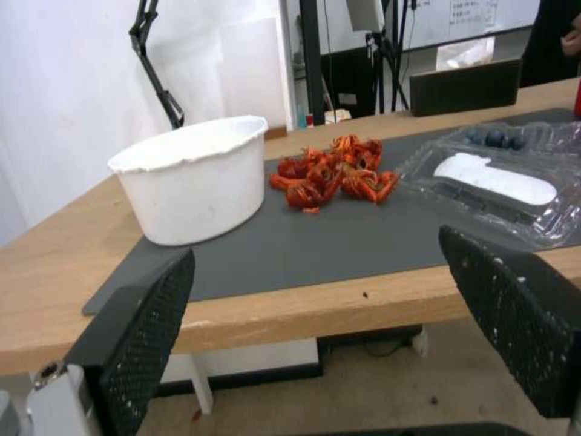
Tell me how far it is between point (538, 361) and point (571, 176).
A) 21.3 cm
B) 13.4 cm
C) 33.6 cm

C)

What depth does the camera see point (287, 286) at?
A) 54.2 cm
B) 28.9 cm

B)

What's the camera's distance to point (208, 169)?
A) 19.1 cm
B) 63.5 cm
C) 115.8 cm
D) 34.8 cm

D)

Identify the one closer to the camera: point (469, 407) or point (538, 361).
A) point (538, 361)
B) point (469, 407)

A)

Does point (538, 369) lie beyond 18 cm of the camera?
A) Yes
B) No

B)

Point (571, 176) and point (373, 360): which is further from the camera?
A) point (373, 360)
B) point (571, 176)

A)

